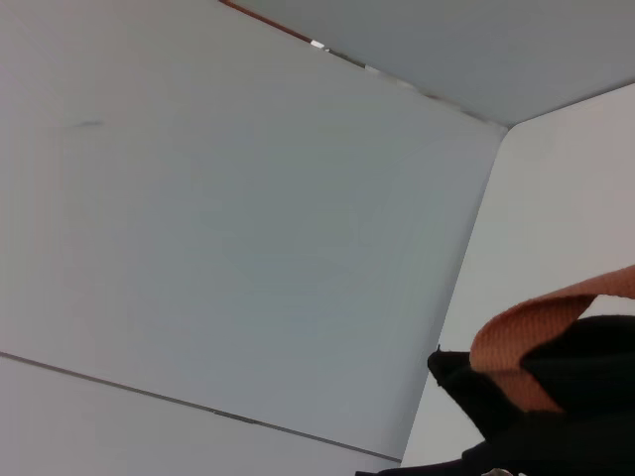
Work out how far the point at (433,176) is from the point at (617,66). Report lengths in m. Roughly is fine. 0.23
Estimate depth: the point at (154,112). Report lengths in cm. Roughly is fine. 62
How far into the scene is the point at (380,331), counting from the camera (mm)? 692
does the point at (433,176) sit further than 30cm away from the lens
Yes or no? yes
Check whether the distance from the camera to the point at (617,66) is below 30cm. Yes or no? no
